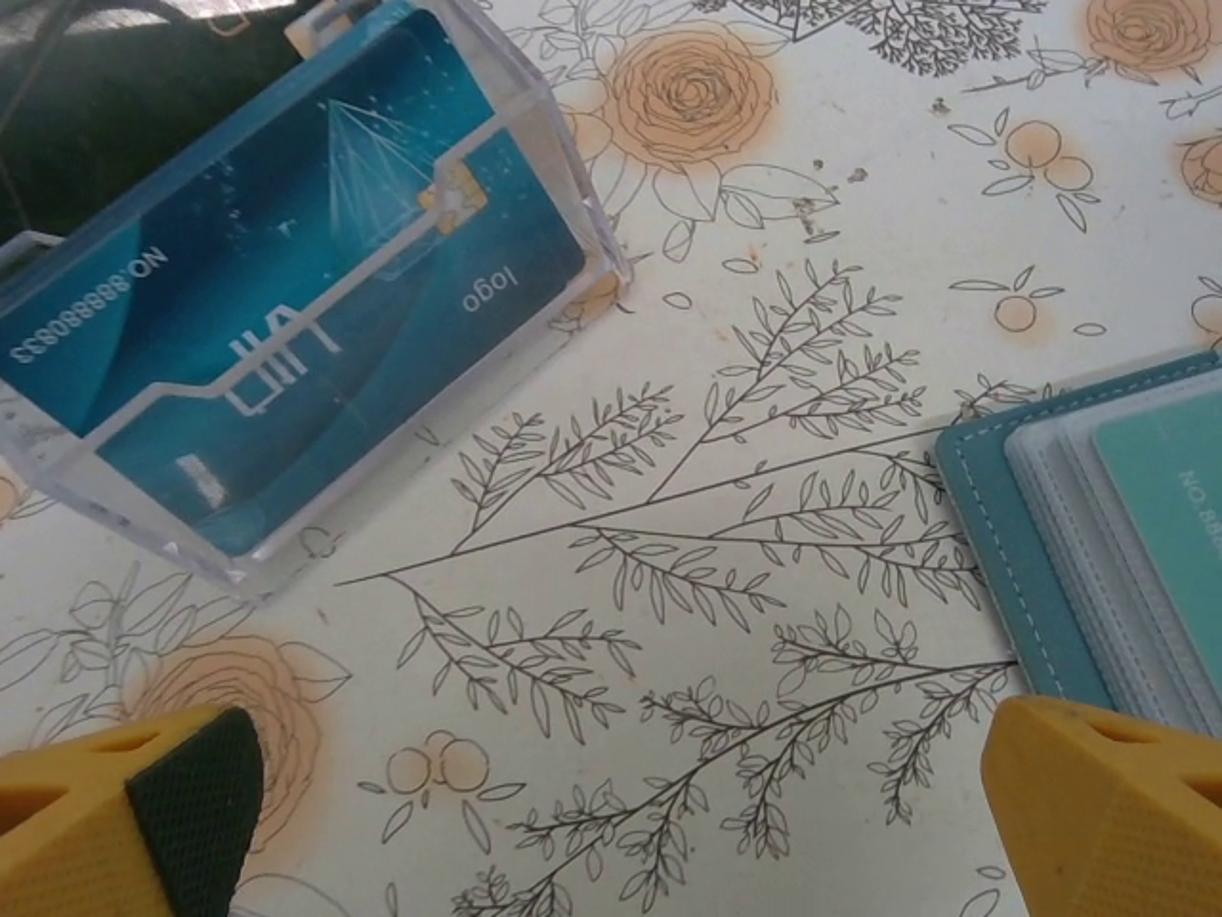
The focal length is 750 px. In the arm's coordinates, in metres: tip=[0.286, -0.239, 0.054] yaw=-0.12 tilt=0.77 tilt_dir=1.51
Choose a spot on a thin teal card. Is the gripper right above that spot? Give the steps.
Thin teal card: pixel (1159, 453)
Going straight down, the gripper lands at: (635, 731)
Error right in the image ≈ 0.095 m
Error up in the image ≈ 0.046 m
Image right, in the arm's axes = (cos(yaw), sin(yaw)) = (cos(-0.12), sin(-0.12)) = (0.993, -0.120)
Image up, in the arm's axes = (-sin(yaw), cos(yaw)) = (0.120, 0.993)
Move = error right * image right + error up * image up = 0.095 * (0.993, -0.120) + 0.046 * (0.120, 0.993) = (0.100, 0.034) m
New position = tip + move = (0.286, -0.239) + (0.100, 0.034) = (0.386, -0.205) m
Distance to move = sqrt(0.100^2 + 0.034^2) = 0.106 m
Lined up (within 0.02 m)? 0.106 >= 0.02, so no
